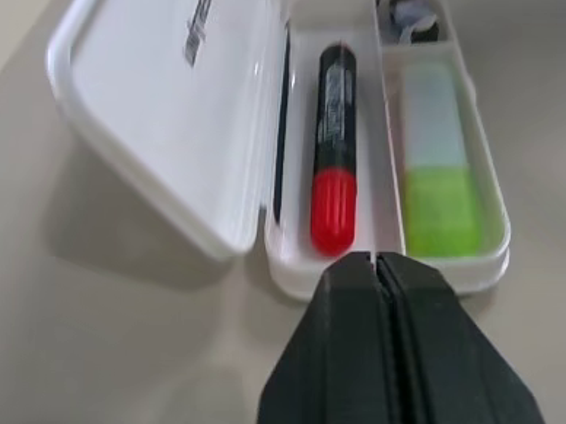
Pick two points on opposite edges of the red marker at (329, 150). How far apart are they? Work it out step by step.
Actual span ~ 1.6 cm
Edges: (314, 150), (355, 150)
Apparent span = 355 - 314 = 41 px
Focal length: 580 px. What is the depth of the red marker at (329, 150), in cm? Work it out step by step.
Depth = focal length * actual span / apparent span = 580 * 1.6 / 41 = 22.6 cm
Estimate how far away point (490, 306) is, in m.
0.194
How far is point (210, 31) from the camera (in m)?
0.217
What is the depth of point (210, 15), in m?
0.221
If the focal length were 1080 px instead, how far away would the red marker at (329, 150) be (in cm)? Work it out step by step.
Depth = focal length * actual span / apparent span = 1080 * 1.6 / 41 = 42.1 cm
